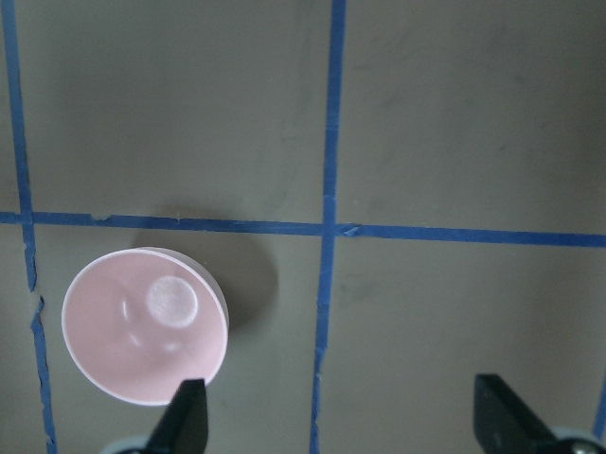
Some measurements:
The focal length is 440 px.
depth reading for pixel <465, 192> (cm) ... 32
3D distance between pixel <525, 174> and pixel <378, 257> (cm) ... 12
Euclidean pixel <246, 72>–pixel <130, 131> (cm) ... 10
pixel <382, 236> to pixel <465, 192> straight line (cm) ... 7
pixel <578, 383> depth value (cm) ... 35
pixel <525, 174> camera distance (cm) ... 32
